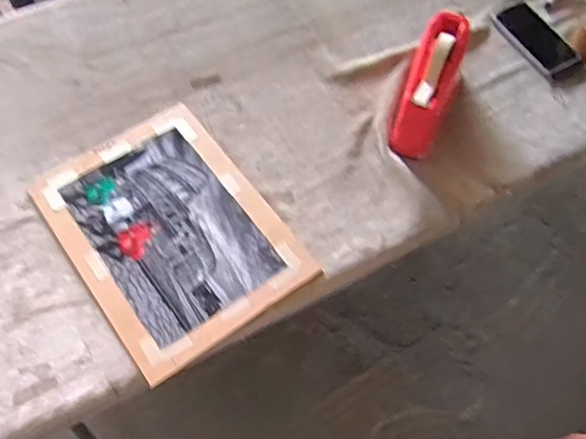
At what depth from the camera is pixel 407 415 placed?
1.396 m

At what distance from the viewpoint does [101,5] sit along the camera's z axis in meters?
1.029

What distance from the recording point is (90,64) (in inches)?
37.57

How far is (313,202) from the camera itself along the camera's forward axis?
0.798m

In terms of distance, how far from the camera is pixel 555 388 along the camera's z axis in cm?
138.2

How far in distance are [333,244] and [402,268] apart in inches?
30.24

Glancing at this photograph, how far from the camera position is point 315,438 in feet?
4.528

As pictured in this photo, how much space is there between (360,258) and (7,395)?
0.487 metres

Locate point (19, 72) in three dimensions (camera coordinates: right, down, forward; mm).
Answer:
(-443, -234, 943)

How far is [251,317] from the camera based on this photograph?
0.714 meters

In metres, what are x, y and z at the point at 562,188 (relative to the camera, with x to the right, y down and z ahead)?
(0.864, -0.095, 1.639)

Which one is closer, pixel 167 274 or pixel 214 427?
pixel 167 274

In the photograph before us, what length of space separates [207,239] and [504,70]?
1.901ft

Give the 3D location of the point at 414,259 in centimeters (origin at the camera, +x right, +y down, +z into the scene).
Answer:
(35.2, 11.9, 148.4)

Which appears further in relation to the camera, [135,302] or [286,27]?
[286,27]

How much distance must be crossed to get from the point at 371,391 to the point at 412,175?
2.696ft

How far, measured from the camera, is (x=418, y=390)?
4.647ft

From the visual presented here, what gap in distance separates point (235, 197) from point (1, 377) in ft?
1.267

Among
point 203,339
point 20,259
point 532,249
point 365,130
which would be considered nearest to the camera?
point 203,339

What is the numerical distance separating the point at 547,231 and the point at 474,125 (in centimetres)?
79.5

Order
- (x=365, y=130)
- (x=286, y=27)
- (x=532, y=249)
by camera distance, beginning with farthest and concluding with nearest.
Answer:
1. (x=532, y=249)
2. (x=286, y=27)
3. (x=365, y=130)

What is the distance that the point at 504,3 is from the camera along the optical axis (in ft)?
3.285
